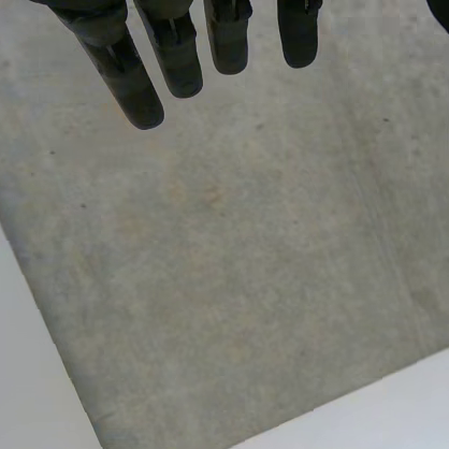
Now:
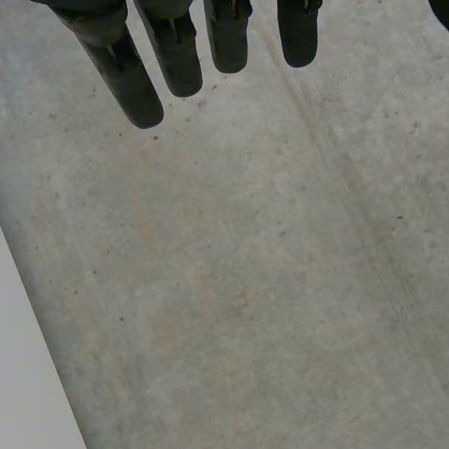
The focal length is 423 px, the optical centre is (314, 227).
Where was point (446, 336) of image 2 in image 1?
[420, 246]
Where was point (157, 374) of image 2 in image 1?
[122, 264]
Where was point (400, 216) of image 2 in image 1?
[386, 118]
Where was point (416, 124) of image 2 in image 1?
[414, 17]
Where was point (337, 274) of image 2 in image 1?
[315, 175]
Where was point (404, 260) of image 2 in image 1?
[385, 166]
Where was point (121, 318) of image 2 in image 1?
[83, 204]
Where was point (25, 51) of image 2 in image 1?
out of view
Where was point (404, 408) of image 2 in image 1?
[371, 312]
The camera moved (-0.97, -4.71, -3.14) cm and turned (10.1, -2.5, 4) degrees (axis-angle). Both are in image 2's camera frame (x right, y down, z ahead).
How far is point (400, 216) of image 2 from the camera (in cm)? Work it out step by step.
Same point in image 1: (386, 118)
Lens distortion: small
Corrected for the turn = (386, 118) rotated by (-10.1, 2.5, -4) degrees = (398, 189)
Shift in y = 189 − 216 = -27 px
Pixels from centre = 189 − 227 = -38 px
Depth = (focal length × move down − pixels from centre × move ahead) ÷ shift = (423 × (-4.71) − (-38) × (-3.14)) ÷ (-27) = (-1992.33 − 119.32) ÷ (-27) = -2111.65 ÷ (-27) = 78.2 cm
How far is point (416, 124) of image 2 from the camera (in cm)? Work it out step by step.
Same point in image 1: (414, 17)
Lens distortion: small
Corrected for the turn = (414, 17) rotated by (-10.1, 2.5, -4) degrees = (415, 95)
Shift in y = 95 − 124 = -29 px
Pixels from centre = 95 − 227 = -132 px
Depth = (focal length × move down − pixels from centre × move ahead) ÷ shift = (423 × (-4.71) − (-132) × (-3.14)) ÷ (-29) = (-1992.33 − 414.48) ÷ (-29) = -2406.81 ÷ (-29) = 83.0 cm
